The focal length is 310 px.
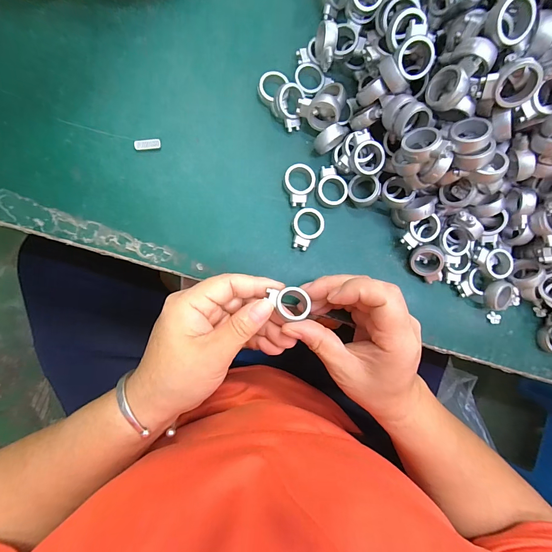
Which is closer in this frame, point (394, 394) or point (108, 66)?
point (394, 394)

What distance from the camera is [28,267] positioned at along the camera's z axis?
0.401 m

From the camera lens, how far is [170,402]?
0.643ft

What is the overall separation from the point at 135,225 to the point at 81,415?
0.462ft

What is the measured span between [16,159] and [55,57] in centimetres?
8.5

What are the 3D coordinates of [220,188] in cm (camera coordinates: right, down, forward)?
(-4.6, -7.2, 25.6)

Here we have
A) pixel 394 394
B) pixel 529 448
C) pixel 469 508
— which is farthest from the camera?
pixel 529 448

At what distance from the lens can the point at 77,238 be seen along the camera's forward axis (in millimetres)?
239

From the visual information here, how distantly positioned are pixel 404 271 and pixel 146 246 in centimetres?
22.0

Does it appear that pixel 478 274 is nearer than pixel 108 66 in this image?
No

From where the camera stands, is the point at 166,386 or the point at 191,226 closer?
the point at 166,386

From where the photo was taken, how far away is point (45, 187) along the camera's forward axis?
9.36 inches

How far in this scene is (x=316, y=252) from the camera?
26.5 cm

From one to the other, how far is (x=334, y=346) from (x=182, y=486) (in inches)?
5.02

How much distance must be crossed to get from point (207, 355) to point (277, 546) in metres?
0.110

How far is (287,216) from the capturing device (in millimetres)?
262

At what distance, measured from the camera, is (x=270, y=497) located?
18.8cm

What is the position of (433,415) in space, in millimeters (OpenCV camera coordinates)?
(123, 109, 242)

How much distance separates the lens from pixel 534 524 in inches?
8.78

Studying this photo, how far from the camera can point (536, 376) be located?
11.27 inches

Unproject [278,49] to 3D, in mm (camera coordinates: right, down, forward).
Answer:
(2, -193, 264)

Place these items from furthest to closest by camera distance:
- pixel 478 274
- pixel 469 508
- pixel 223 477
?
pixel 478 274, pixel 469 508, pixel 223 477

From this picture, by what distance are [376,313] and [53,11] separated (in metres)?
0.334
